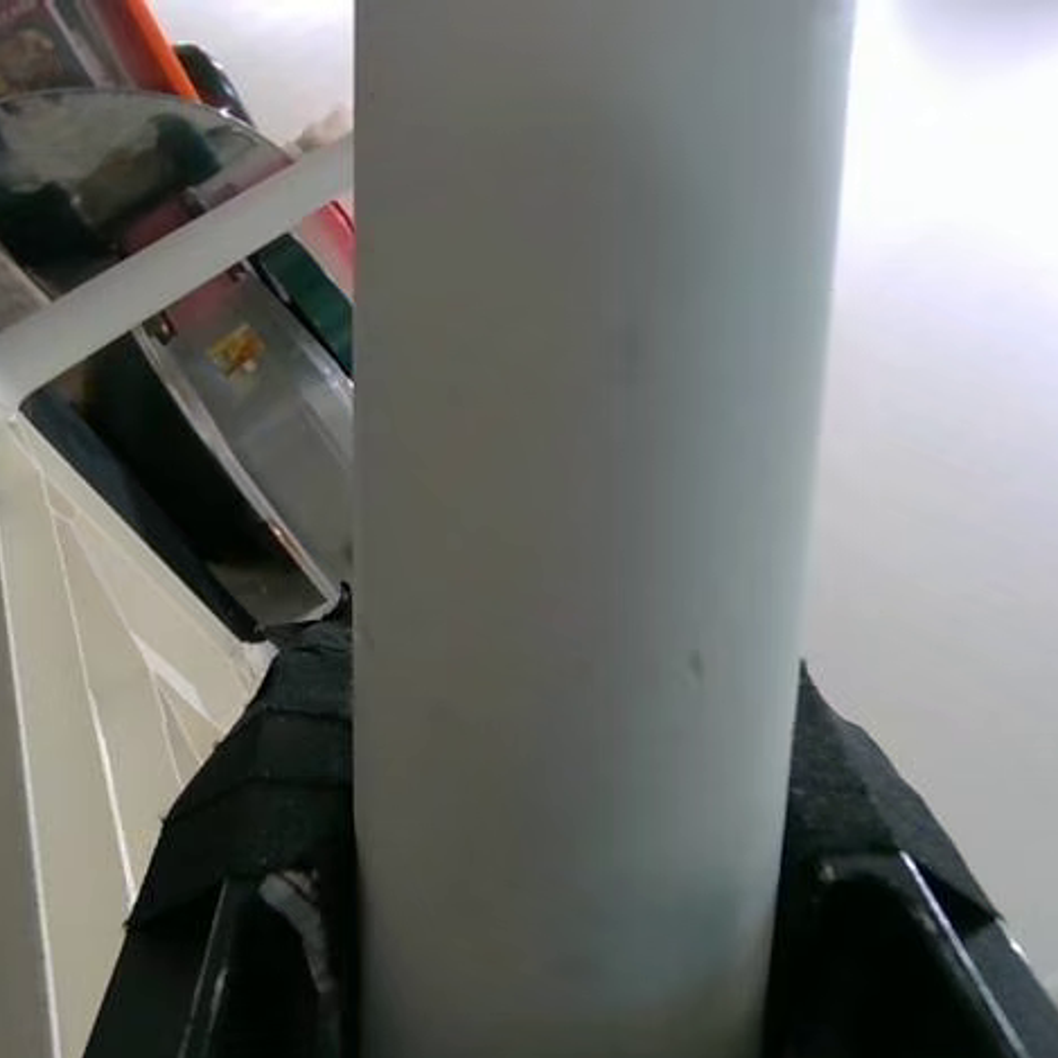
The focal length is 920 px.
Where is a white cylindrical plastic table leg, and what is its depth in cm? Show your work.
Pixel: (598, 181)
Edges: (359, 539), (806, 539)
Apparent span = 806 - 359 = 447 px
Physical span ≈ 2.9 cm
Depth = focal length * physical span / apparent span = 920 * 2.9 / 447 = 6.0 cm
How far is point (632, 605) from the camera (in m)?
0.055
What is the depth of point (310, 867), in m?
0.059
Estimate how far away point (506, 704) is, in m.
0.055
